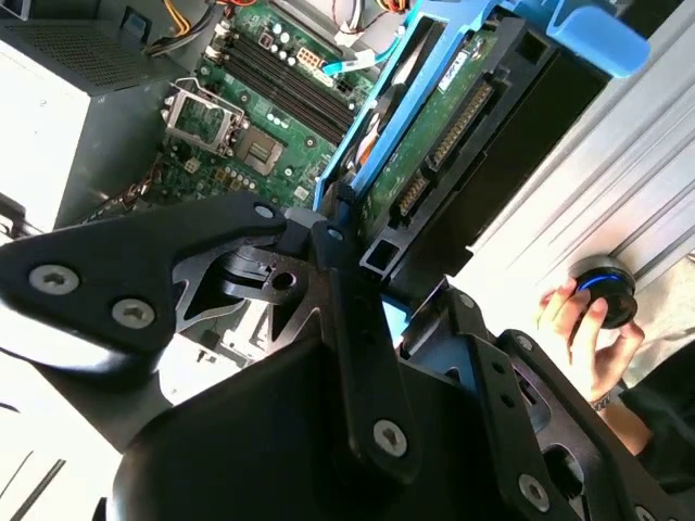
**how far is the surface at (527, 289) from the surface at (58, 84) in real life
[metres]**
0.474 metres.

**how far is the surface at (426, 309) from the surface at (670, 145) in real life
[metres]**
0.406 metres.

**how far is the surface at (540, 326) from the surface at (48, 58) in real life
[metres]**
0.496 metres.

